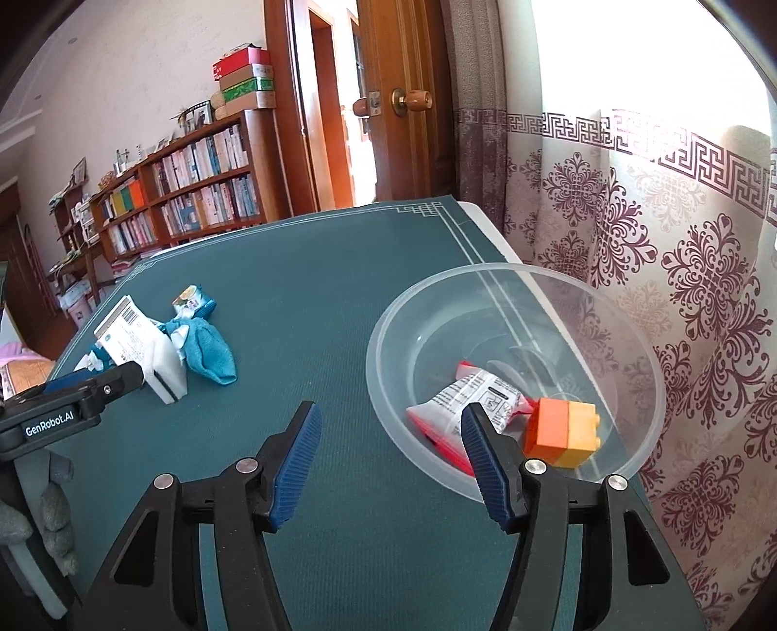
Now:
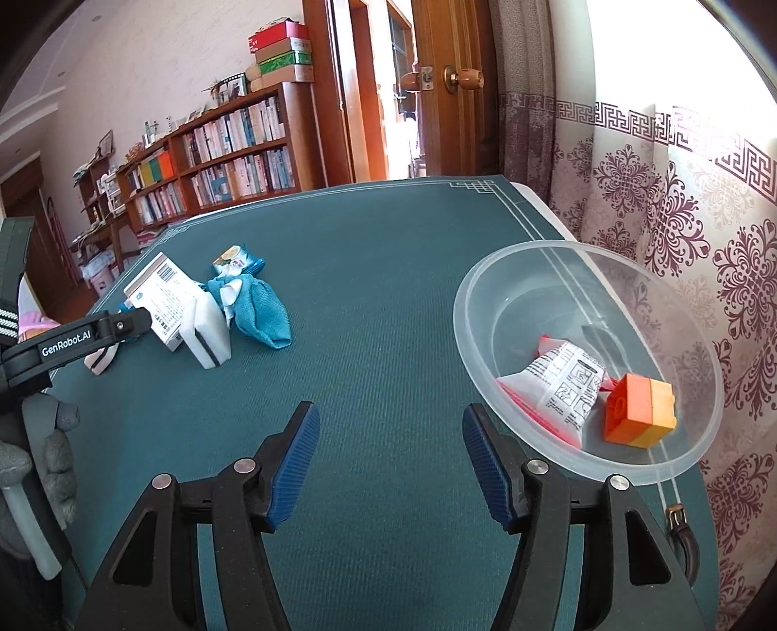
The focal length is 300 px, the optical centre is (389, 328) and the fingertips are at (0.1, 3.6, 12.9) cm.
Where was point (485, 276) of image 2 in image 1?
[408, 307]
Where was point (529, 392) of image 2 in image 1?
[436, 421]
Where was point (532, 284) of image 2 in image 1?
[461, 309]
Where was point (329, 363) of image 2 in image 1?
[270, 396]
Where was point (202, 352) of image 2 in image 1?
[161, 389]
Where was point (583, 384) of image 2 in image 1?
[492, 411]
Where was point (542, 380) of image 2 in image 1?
[447, 410]
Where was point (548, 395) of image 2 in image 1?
[452, 424]
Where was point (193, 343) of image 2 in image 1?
[153, 382]
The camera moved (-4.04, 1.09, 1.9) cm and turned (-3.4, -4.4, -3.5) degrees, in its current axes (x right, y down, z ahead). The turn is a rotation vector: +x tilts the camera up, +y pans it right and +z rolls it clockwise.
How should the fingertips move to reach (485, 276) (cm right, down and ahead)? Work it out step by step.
In image 1: (408, 307)
Lens distortion: too large to triangulate
Depth ≈ 22.3 cm
Right of the camera ≈ 7.5 cm
Down from the camera ≈ -4.0 cm
Offset = (right, down, depth) − fingertips = (7.5, -4.0, 22.3) − (0.1, 3.6, 12.9) = (7.4, -7.6, 9.4) cm
Between the fingers? no
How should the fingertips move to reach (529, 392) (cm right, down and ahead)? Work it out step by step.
In image 1: (436, 421)
Lens distortion: too large to triangulate
Depth ≈ 14.9 cm
Right of the camera ≈ 7.7 cm
Down from the camera ≈ 3.5 cm
Offset = (right, down, depth) − fingertips = (7.7, 3.5, 14.9) − (0.1, 3.6, 12.9) = (7.6, -0.1, 2.0) cm
Between the fingers? no
